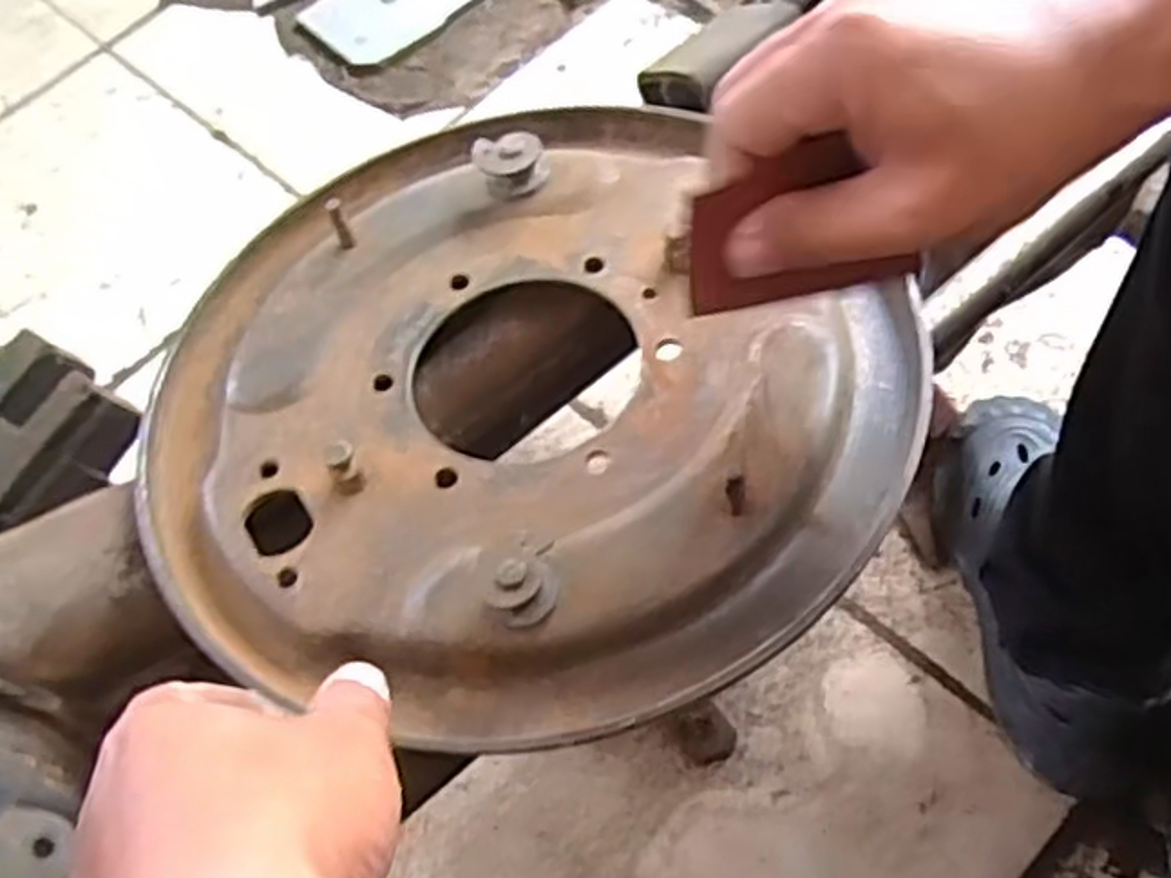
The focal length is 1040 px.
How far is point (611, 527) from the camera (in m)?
0.390
